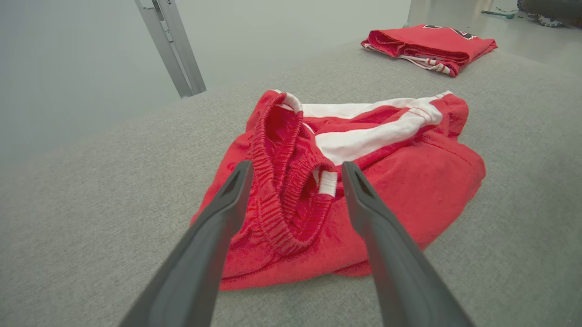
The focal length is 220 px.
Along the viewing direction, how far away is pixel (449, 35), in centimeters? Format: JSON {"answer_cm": 39.3}
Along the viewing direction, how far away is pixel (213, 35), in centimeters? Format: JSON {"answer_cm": 59.4}
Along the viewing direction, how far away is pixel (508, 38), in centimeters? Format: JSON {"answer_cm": 154.4}
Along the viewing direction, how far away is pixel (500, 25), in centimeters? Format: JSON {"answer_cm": 174.5}
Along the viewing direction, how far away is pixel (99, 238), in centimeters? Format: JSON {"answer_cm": 17.7}
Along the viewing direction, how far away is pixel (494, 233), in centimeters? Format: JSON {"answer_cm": 16.6}
